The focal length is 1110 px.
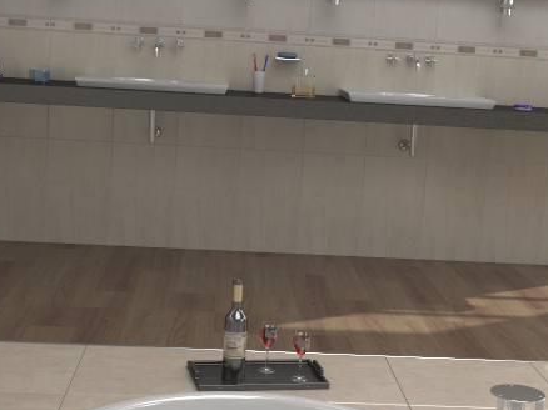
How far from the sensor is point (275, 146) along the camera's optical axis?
5333 mm

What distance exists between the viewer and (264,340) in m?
3.45

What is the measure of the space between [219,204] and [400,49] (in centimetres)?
114

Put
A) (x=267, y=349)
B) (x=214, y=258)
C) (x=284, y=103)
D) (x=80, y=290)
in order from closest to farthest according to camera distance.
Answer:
(x=267, y=349), (x=80, y=290), (x=284, y=103), (x=214, y=258)

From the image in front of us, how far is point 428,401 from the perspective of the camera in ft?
10.8

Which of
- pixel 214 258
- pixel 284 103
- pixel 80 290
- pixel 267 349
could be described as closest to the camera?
pixel 267 349

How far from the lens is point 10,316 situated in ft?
13.1

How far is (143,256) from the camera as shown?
515 centimetres

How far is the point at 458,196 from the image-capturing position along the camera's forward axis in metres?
5.41

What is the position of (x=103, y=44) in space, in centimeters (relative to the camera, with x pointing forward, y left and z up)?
(522, 80, 75)

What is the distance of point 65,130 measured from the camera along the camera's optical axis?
5280 millimetres

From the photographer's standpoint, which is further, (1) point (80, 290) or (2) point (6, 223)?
(2) point (6, 223)

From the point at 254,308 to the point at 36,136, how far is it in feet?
5.24

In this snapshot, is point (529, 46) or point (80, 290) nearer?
point (80, 290)

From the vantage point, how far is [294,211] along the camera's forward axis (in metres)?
5.39

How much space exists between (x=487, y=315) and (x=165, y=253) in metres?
1.63

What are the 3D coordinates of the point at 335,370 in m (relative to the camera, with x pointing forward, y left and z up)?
(3.56, -0.20, -0.53)

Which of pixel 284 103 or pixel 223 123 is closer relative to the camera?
pixel 284 103

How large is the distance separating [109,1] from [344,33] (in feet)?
3.65

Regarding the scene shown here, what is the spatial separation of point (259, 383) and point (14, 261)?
1.91 m

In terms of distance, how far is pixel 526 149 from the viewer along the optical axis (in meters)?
5.39

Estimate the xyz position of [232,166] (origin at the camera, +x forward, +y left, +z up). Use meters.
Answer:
(5.34, 0.20, 0.18)

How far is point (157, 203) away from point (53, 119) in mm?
627
